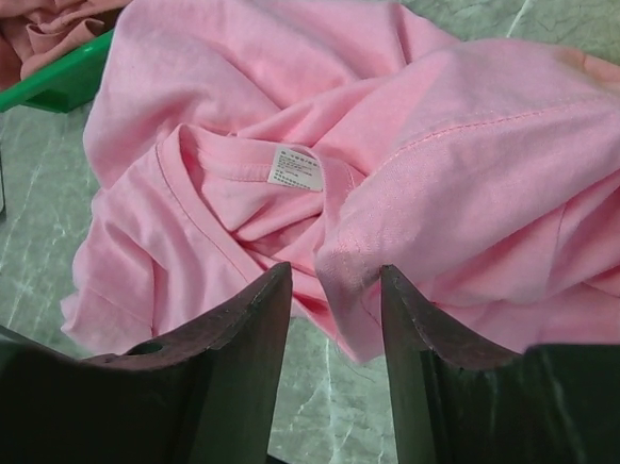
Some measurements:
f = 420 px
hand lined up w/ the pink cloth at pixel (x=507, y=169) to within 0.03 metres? No.
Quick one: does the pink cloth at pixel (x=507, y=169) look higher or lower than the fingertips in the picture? Higher.
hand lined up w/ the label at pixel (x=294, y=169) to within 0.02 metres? No.
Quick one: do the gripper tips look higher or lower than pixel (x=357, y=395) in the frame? Higher.
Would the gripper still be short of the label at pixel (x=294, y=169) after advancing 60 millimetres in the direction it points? Yes.
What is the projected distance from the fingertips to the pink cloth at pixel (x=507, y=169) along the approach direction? Approximately 3.0 centimetres.
